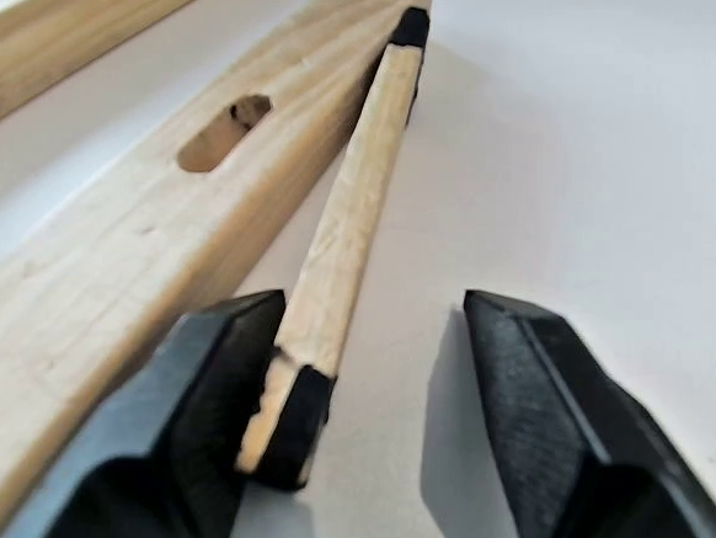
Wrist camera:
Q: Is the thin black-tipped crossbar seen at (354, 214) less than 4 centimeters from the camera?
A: nope
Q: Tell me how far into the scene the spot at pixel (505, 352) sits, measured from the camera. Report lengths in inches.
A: Estimated at 2.8 inches.
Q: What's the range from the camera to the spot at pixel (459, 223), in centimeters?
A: 10.9 centimeters.
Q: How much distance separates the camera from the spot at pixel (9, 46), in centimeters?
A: It's 12.2 centimeters away.
